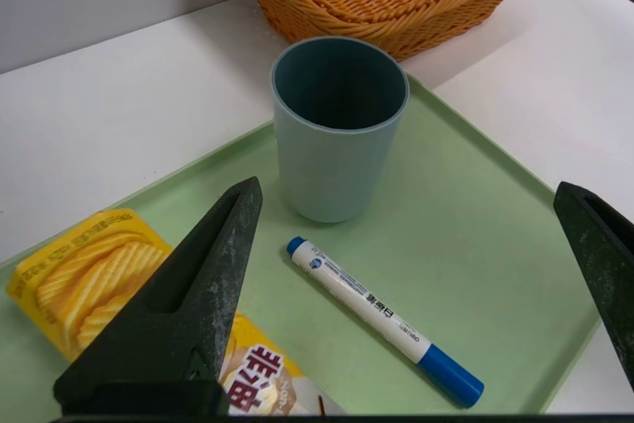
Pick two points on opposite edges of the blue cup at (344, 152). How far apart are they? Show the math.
Real size ≈ 11.3 cm
Edges: (337, 37), (349, 218)
Size in pixels = sqrt((349 - 337)^2 + (218 - 37)^2) = 181 px
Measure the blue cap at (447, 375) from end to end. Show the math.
Real size ≈ 3.8 cm
Edges: (423, 356), (477, 399)
Size in pixels = sqrt((477 - 423)^2 + (399 - 356)^2) = 69 px
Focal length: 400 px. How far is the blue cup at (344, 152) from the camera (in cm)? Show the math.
Depth = focal length * real size / size in pixels = 400 * 11.3 / 181 = 25.0 cm
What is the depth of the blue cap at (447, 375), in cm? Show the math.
Depth = focal length * real size / size in pixels = 400 * 3.8 / 69 = 22.0 cm
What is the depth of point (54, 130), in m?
0.289
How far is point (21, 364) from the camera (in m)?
0.207
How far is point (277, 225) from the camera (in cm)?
27.3
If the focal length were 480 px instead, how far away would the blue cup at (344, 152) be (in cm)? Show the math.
Depth = focal length * real size / size in pixels = 480 * 11.3 / 181 = 30.0 cm
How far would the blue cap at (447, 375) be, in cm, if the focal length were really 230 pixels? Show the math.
Depth = focal length * real size / size in pixels = 230 * 3.8 / 69 = 12.7 cm
